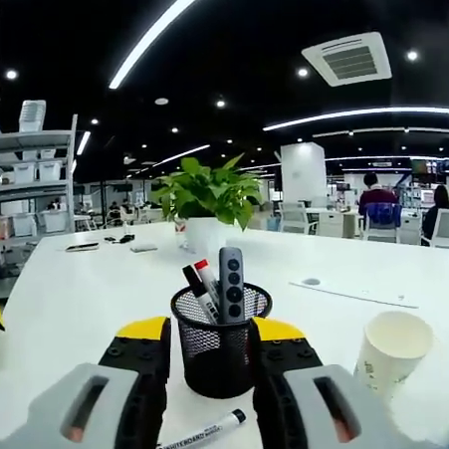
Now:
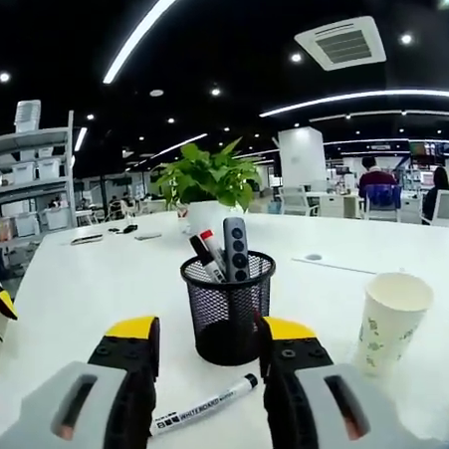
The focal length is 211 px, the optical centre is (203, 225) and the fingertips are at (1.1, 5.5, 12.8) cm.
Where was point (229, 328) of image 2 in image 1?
[220, 360]
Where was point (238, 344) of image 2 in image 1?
[229, 377]
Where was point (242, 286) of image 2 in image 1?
[235, 325]
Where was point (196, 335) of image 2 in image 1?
[185, 364]
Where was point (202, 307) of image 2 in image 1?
[193, 340]
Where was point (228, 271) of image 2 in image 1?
[222, 305]
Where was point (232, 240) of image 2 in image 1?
[228, 272]
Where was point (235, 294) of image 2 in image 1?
[227, 332]
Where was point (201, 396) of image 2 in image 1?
[188, 429]
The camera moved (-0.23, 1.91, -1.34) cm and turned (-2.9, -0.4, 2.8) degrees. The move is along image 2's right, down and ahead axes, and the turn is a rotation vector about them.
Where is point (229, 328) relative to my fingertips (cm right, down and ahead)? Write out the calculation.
In image 1: (220, 360)
Lens distortion: too large to triangulate
Estimated depth ≈ 16.7 cm
Right of the camera ≈ 2.2 cm
Down from the camera ≈ 8.9 cm
From the fingertips = (right, down, depth) − fingertips = (2.2, 8.9, 16.7) − (1.1, 5.5, 12.8) = (1.1, 3.4, 3.9) cm
Between the fingers? no
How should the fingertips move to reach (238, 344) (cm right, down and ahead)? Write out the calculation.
In image 1: (229, 377)
Lens distortion: too large to triangulate
Estimated depth ≈ 17.1 cm
Right of the camera ≈ 3.2 cm
Down from the camera ≈ 11.1 cm
From the fingertips = (right, down, depth) − fingertips = (3.2, 11.1, 17.1) − (1.1, 5.5, 12.8) = (2.1, 5.6, 4.3) cm
Between the fingers? no
